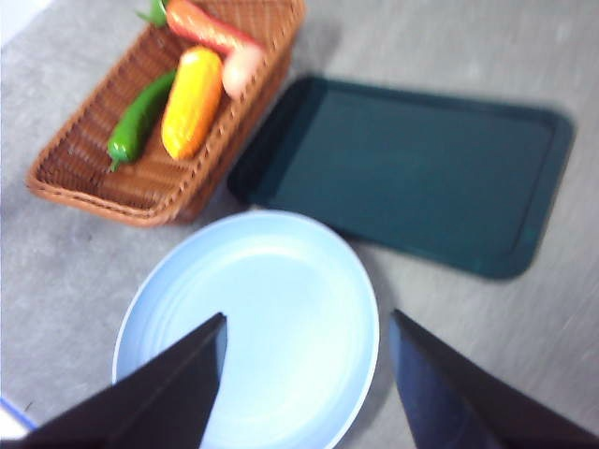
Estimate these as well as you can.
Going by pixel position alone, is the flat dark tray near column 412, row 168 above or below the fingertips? Above.
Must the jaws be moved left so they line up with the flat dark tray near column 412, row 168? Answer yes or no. No.
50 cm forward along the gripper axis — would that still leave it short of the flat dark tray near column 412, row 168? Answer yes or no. No.
